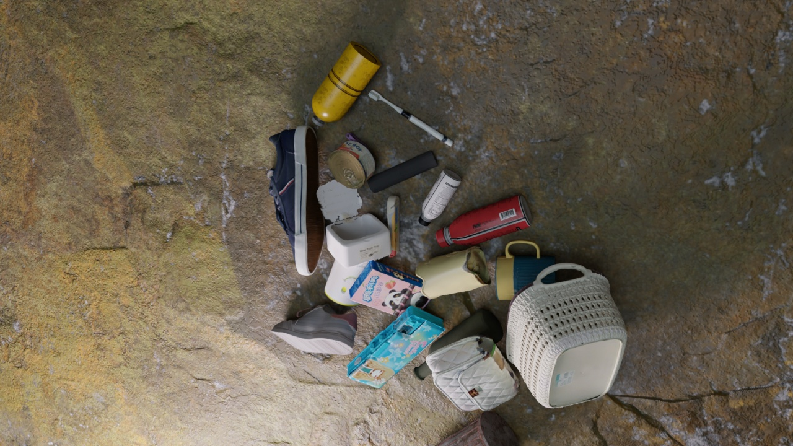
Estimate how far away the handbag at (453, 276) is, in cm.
107.8
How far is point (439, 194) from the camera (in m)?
1.06
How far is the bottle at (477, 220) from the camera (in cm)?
106.0
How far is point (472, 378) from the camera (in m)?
1.06
